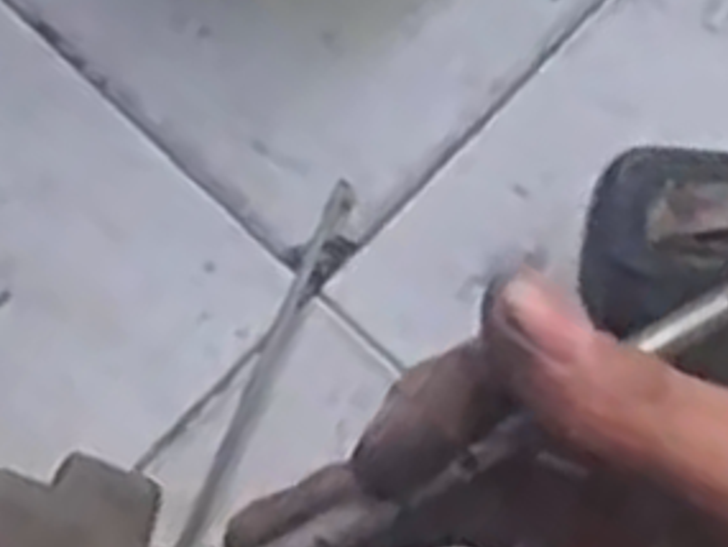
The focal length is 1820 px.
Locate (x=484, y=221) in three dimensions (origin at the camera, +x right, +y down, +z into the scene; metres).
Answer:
(0.046, -0.020, 0.699)

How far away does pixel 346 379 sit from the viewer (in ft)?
2.27

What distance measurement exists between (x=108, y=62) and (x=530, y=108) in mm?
165

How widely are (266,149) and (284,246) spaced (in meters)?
0.04

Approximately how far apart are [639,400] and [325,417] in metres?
0.39

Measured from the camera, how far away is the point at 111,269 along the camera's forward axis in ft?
2.33

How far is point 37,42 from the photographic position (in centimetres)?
72.8

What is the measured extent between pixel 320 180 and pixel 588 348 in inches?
15.81

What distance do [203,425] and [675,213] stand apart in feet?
0.65

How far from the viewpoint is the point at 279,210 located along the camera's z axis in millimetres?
706

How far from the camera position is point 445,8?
0.71 metres

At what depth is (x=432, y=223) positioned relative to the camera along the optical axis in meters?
0.70

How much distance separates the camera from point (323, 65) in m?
0.72

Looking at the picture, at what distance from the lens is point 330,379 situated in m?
0.69

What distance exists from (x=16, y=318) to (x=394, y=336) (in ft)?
0.47

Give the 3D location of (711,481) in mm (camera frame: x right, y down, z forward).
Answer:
(58, 35, 303)

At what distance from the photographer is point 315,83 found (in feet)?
2.35

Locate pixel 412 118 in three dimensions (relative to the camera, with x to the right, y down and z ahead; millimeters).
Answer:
(19, -60, 705)
